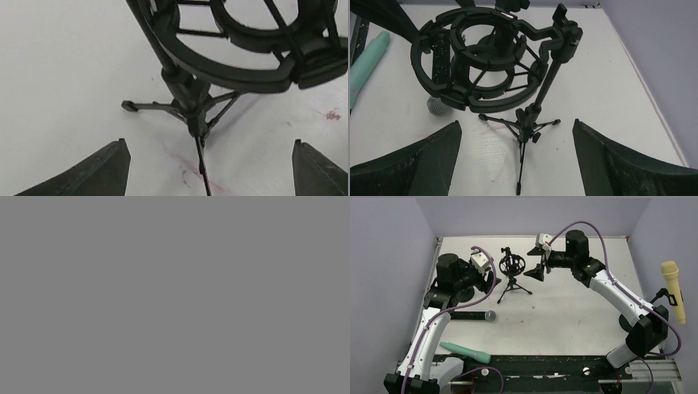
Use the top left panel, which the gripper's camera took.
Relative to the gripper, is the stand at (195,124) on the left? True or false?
true
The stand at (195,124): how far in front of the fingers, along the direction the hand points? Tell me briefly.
Close to 13.8 centimetres.
